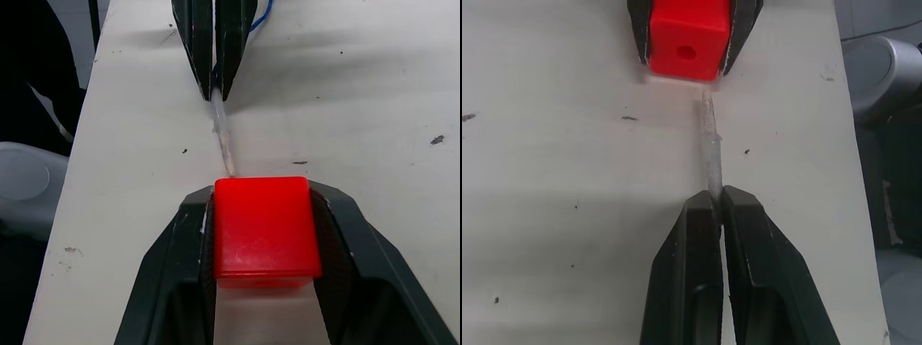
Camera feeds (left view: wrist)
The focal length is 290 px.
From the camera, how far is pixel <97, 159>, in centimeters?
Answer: That's 13.0 cm.
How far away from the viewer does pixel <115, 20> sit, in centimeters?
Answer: I'd say 18.8 cm.
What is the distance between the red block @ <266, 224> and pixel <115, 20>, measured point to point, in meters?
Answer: About 0.181 m apart.
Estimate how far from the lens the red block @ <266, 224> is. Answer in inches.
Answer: Estimated at 3.1 in.
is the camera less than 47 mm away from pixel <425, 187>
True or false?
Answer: false
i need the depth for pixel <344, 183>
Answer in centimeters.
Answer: 11.6 cm.
